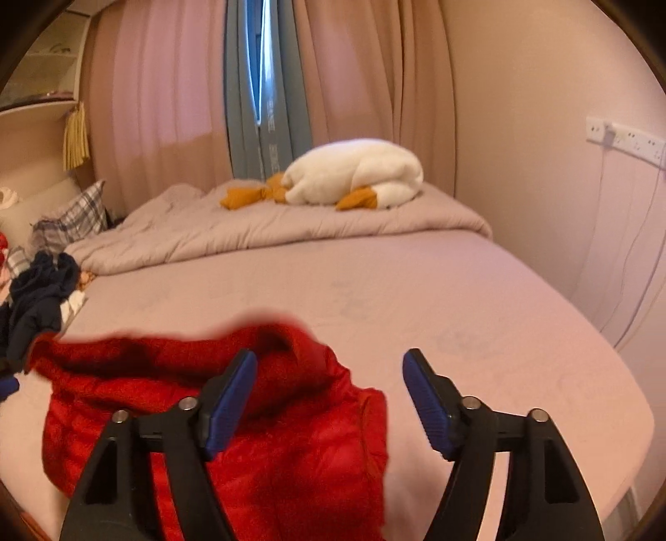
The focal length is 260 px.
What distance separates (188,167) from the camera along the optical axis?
1.139m

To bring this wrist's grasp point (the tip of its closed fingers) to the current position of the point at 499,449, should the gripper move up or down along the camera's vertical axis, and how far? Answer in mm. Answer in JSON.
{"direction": "down", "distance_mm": 19}

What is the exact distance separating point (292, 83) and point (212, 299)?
1.119 m

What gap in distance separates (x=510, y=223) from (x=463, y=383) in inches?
37.58

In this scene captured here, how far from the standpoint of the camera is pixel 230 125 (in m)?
1.043

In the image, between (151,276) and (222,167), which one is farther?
(222,167)

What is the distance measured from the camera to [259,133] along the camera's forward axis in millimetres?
1126

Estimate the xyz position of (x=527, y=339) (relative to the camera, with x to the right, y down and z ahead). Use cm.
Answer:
(35.0, 9.7, 36.2)

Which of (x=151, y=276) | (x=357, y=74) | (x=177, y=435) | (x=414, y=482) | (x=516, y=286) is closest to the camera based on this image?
(x=177, y=435)

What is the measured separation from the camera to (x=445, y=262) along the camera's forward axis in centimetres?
59.0

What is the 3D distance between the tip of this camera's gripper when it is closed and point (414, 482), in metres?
0.215

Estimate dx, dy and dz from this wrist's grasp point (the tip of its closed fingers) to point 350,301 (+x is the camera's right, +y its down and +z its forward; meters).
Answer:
(0.031, -0.008, 0.365)

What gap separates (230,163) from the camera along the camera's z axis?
1166 mm

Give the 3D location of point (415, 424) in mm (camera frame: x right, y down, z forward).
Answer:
(102, 172, 276)

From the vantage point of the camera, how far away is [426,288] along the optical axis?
0.512m

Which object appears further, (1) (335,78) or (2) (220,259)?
(1) (335,78)

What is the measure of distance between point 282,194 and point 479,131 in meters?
1.024

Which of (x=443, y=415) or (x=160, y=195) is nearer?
(x=443, y=415)

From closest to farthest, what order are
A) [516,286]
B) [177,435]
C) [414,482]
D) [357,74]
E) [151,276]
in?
1. [177,435]
2. [414,482]
3. [516,286]
4. [151,276]
5. [357,74]

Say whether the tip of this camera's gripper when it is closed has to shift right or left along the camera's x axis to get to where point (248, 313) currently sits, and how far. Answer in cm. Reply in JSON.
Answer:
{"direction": "left", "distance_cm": 16.4}

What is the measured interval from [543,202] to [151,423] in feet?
3.726

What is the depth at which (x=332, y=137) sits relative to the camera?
3.868ft

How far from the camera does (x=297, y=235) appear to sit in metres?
0.706

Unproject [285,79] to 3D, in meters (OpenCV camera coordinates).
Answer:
(-0.236, -1.012, 0.947)

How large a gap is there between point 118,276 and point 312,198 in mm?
700

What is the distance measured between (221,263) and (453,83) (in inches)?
59.54

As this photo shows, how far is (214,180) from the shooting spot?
1.210m
